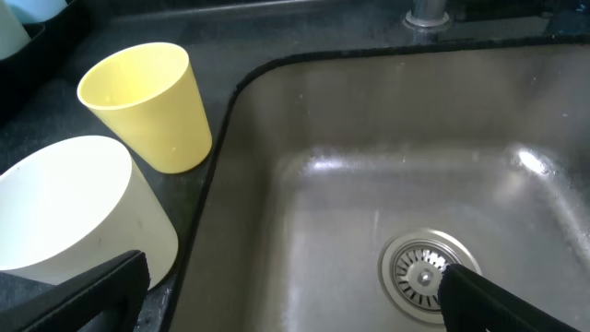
In the camera's view, shifting the gripper which way, left or right, would widen the sideways gap to the yellow cup at (147, 105)? Answer: right
Does dragging the white cup at (75, 212) leftward take it away from the middle of the image? Answer: yes
